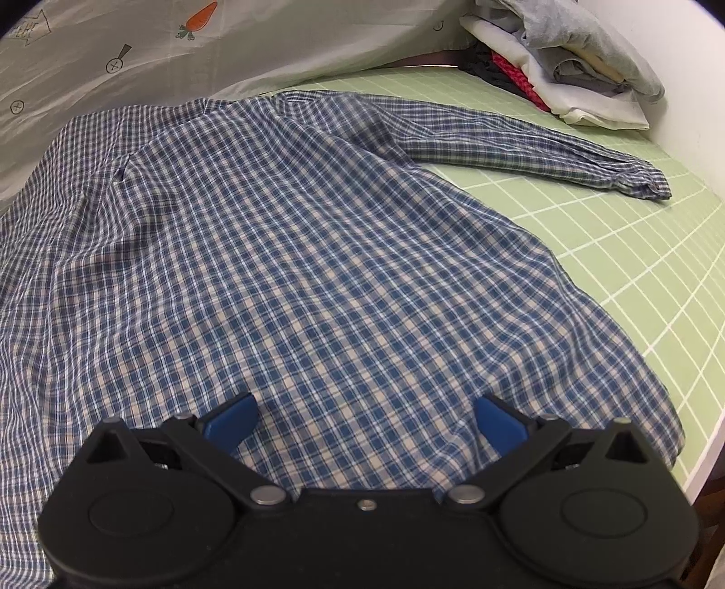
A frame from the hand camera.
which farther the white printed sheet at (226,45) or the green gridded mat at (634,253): The white printed sheet.
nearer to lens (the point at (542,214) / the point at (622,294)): The point at (622,294).
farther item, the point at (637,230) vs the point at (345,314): The point at (637,230).
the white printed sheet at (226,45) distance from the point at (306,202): 36.4 cm.
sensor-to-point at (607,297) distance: 19.4 cm.
